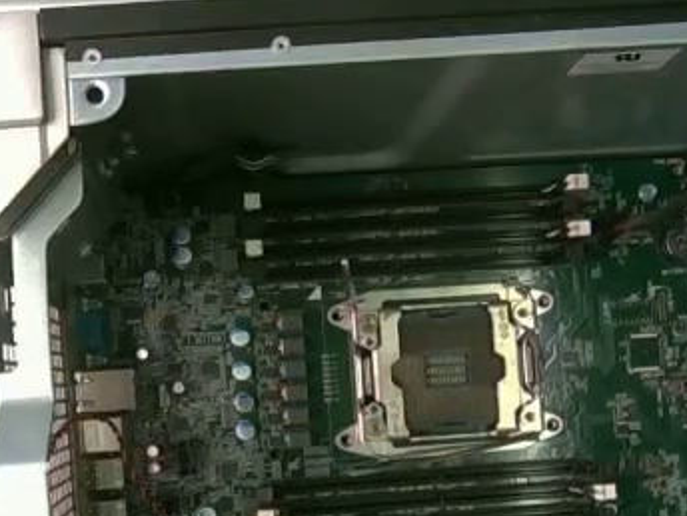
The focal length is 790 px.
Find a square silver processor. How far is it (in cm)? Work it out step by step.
Pixel: (446, 361)
Edge pixels: (353, 377), (539, 364)
Size in the image = sqrt((539 - 353)**2 + (377 - 364)**2) = 186 px
Real size ~ 8.3 cm
Depth = focal length * real size / size in the image = 790 * 8.3 / 186 = 35.3 cm
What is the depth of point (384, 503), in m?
0.351
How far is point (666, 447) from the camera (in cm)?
35.4
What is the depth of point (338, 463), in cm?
35.3
